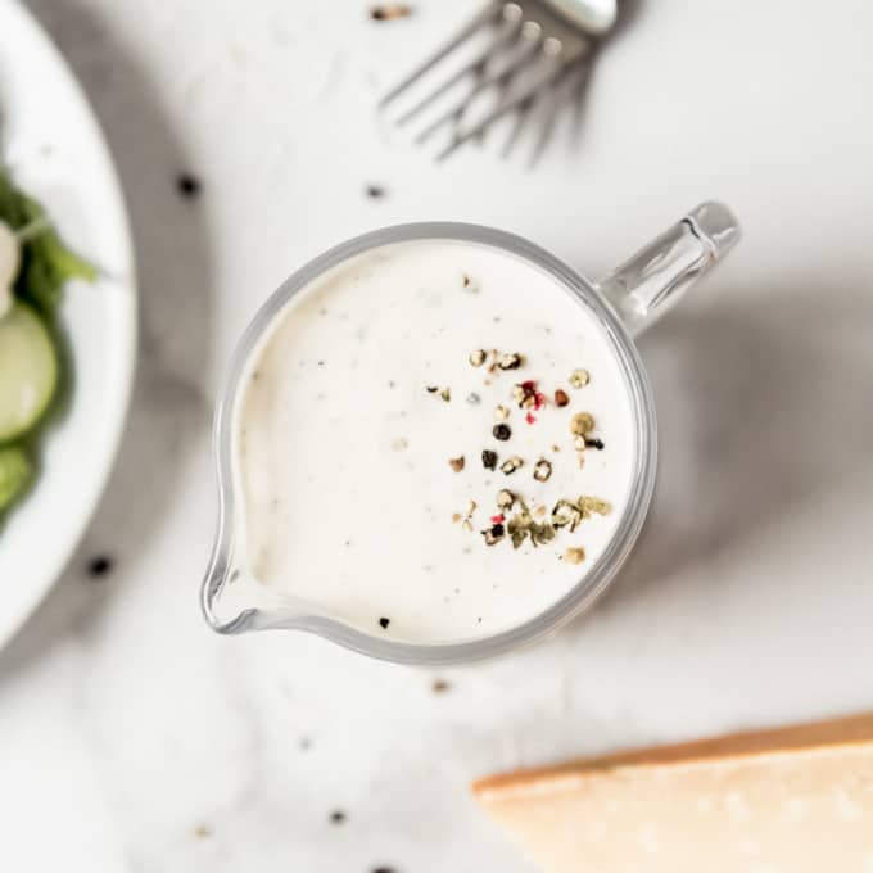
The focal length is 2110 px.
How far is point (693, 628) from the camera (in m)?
0.503
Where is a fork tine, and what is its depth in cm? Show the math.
Position in the image: (482, 87)
Edges: (416, 141), (538, 45)
Size in the image = √((538 − 416)² + (141 − 45)²) = 155 px
Real size ≈ 3.7 cm
Distance from the camera = focal length × real size / size in the image = 2110 × 3.7 / 155 = 50.4 cm
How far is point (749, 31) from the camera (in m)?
0.502
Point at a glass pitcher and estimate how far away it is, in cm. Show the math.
Position in the image: (618, 321)
Edges: (213, 629), (737, 225)
Size in the image = √((737 − 213)² + (629 − 225)²) = 662 px
Real size ≈ 14.0 cm
Distance from the camera = focal length × real size / size in the image = 2110 × 14.0 / 662 = 44.6 cm
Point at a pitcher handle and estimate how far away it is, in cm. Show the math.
Position in the image: (670, 265)
Edges: (616, 311), (731, 212)
Size in the image = √((731 − 616)² + (311 − 212)²) = 152 px
Real size ≈ 3.2 cm
Distance from the camera = focal length × real size / size in the image = 2110 × 3.2 / 152 = 44.4 cm
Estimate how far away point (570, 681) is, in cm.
50.4
